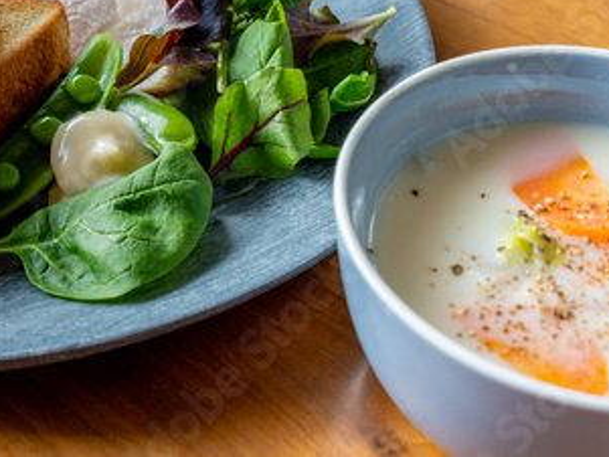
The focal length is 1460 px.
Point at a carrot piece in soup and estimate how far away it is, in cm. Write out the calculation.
Pixel: (557, 371)
Edges: (484, 344), (607, 381)
Size in pixels = sqrt((607 - 484)^2 + (381 - 344)^2) = 128 px
Physical size ≈ 2.4 cm
Depth = focal length * physical size / size in pixels = 1460 * 2.4 / 128 = 27.4 cm
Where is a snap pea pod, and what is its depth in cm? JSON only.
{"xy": [29, 146], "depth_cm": 38.2}
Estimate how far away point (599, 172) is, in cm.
29.8
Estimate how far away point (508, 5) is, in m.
0.435
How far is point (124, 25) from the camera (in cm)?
42.8
